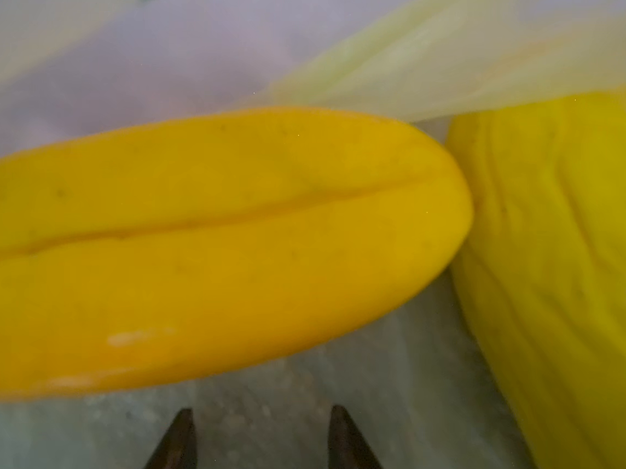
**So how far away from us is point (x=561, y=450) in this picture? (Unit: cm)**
Roughly 8.5 centimeters from the viewpoint.

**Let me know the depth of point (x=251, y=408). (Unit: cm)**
The depth is 10.0 centimeters.

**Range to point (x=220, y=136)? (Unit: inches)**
It's about 2.8 inches away.

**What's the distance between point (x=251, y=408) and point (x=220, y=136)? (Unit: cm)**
Roughly 6.9 centimeters.

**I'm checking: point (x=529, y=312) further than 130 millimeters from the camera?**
No.

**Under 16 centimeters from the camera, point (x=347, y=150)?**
Yes.

